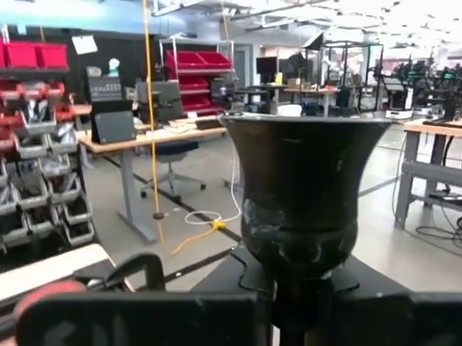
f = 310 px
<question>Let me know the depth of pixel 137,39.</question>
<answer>approx. 5.19 metres</answer>
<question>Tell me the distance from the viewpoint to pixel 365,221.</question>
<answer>approx. 2.51 metres</answer>
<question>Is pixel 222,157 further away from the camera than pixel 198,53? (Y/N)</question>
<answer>N</answer>
